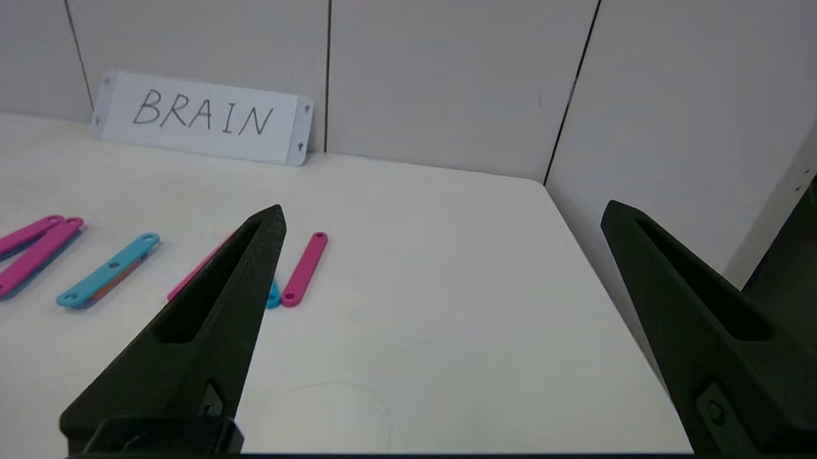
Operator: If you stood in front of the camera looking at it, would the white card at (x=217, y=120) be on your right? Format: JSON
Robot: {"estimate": "yes"}
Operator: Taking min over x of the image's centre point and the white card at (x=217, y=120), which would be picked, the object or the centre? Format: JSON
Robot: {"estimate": "the object"}
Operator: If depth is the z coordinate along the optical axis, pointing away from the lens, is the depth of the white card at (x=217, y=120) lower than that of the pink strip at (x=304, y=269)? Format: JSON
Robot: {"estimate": "no"}
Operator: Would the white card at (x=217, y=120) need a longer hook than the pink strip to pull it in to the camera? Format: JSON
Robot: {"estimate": "yes"}
